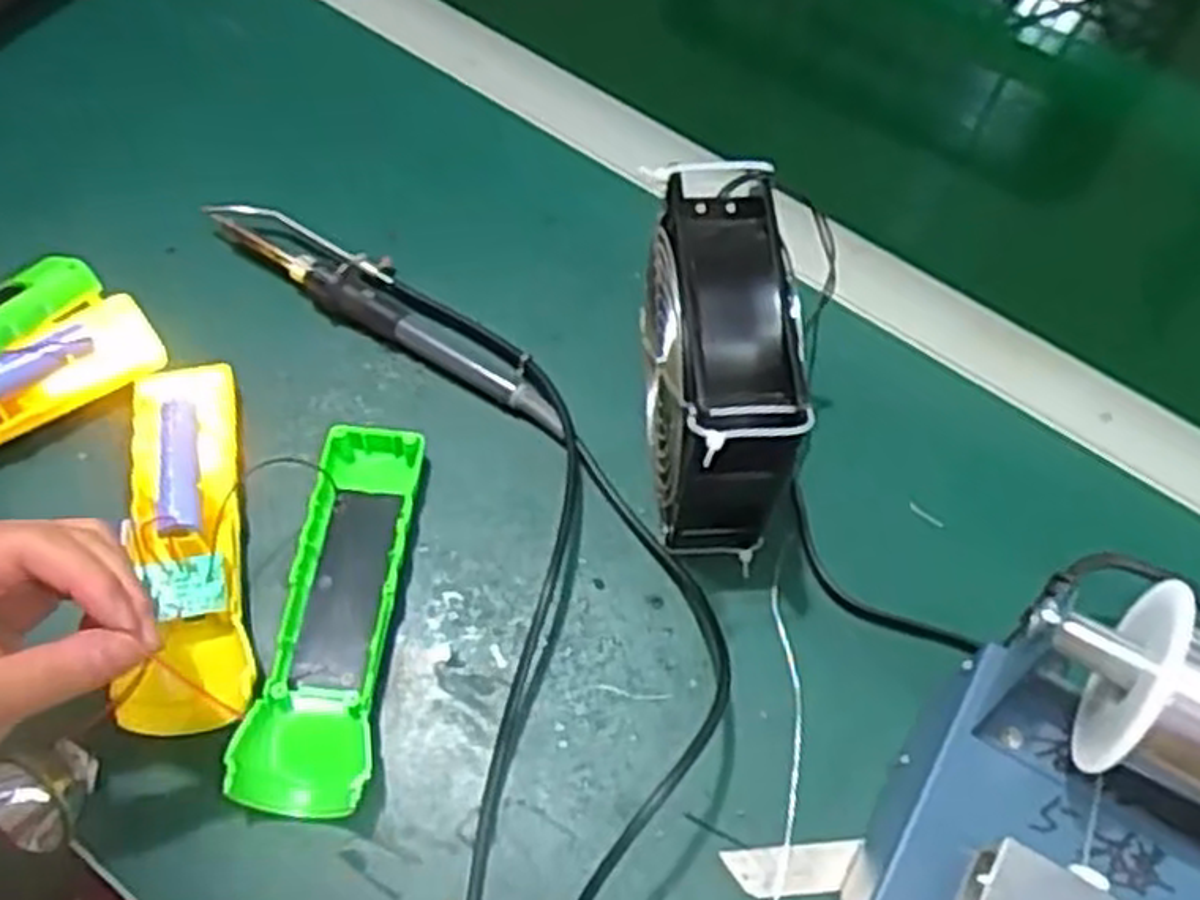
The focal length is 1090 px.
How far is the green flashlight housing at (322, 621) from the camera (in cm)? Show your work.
Opposite edges: (354, 426), (288, 817)
True span across the line of sight ≈ 16.4 cm
Span in pixels = √((354 - 288)² + (817 - 426)²) = 397 px
Depth = focal length × true span / span in pixels = 1090 × 16.4 / 397 = 45.0 cm
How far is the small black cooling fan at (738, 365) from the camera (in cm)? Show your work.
Opposite edges: (723, 160), (746, 572)
True span across the line of sight ≈ 17.4 cm
Span in pixels = √((746 - 723)² + (572 - 160)²) = 413 px
Depth = focal length × true span / span in pixels = 1090 × 17.4 / 413 = 45.9 cm
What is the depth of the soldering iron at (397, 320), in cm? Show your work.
Opposite edges: (209, 213), (560, 439)
True span across the line of sight ≈ 20.3 cm
Span in pixels = √((560 - 209)² + (439 - 213)²) = 417 px
Depth = focal length × true span / span in pixels = 1090 × 20.3 / 417 = 53.1 cm
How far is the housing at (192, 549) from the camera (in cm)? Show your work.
Opposite edges: (185, 368), (182, 735)
True span across the line of sight ≈ 15.2 cm
Span in pixels = √((185 - 182)² + (735 - 368)²) = 367 px
Depth = focal length × true span / span in pixels = 1090 × 15.2 / 367 = 45.1 cm
